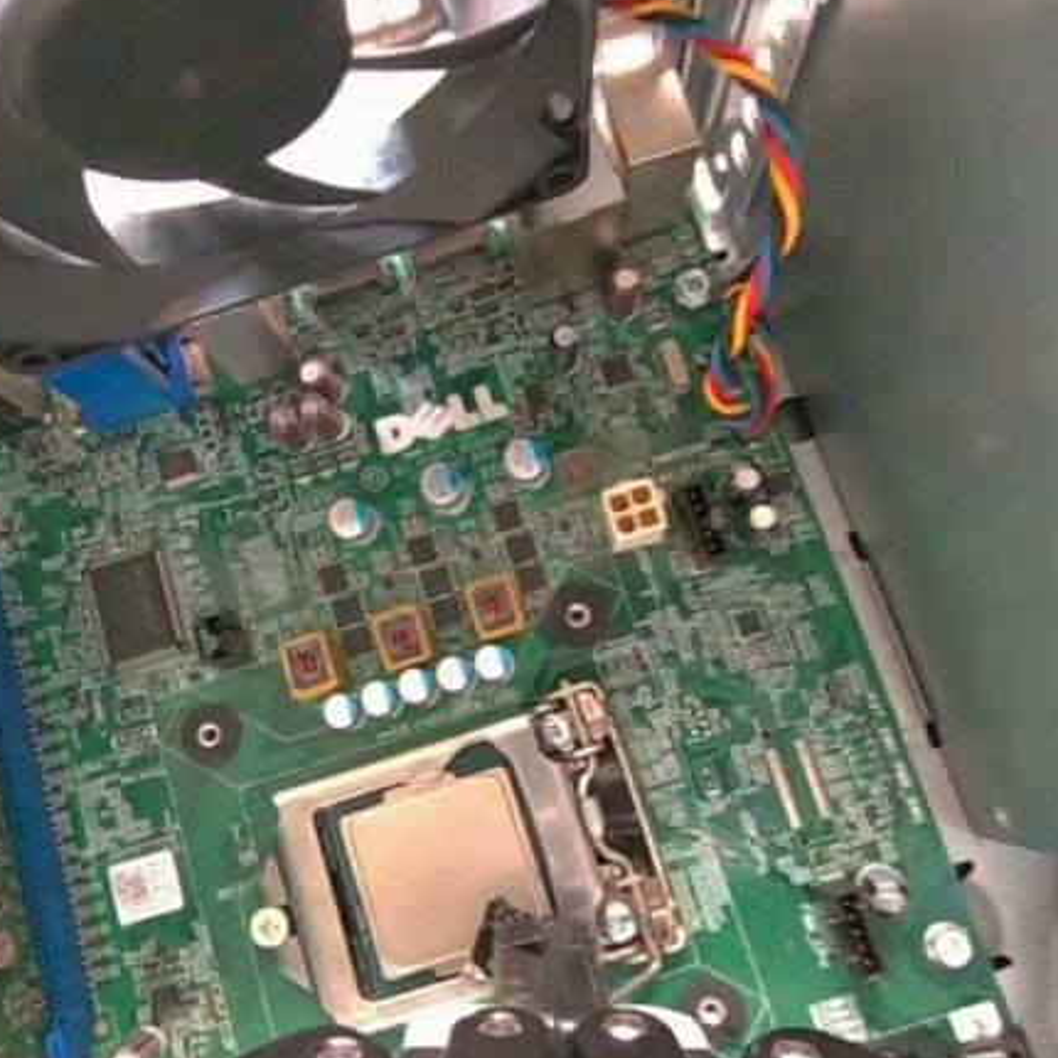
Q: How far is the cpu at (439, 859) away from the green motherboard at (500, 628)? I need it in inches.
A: Best guess: 1.7 in.
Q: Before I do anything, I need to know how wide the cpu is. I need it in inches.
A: It measures about 1.3 in.
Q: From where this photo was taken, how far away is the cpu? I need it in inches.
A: Close to 7.0 in.
